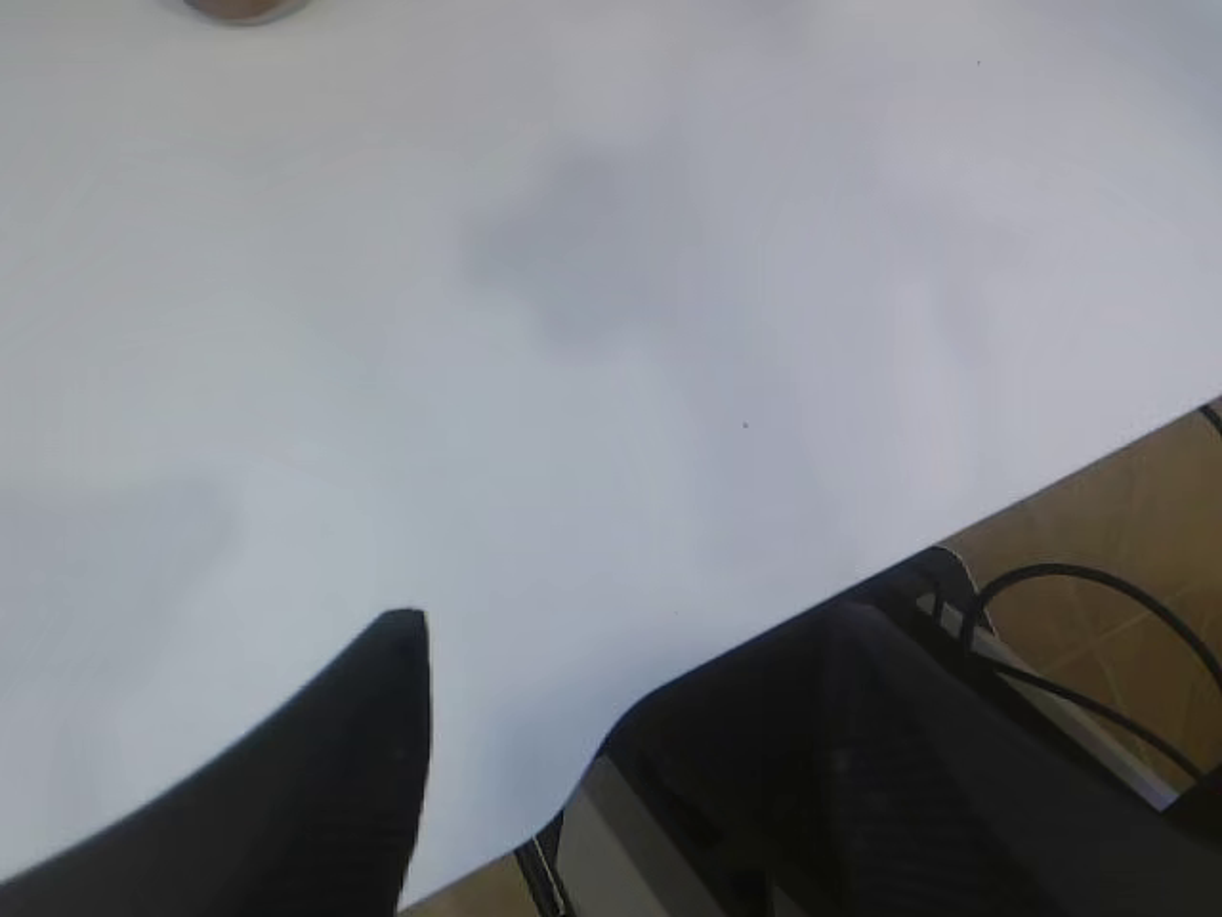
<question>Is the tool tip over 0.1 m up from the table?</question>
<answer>Yep</answer>
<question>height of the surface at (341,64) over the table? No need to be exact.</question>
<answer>About 0.00 m</answer>
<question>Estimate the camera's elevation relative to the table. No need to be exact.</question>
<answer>About 0.32 m</answer>
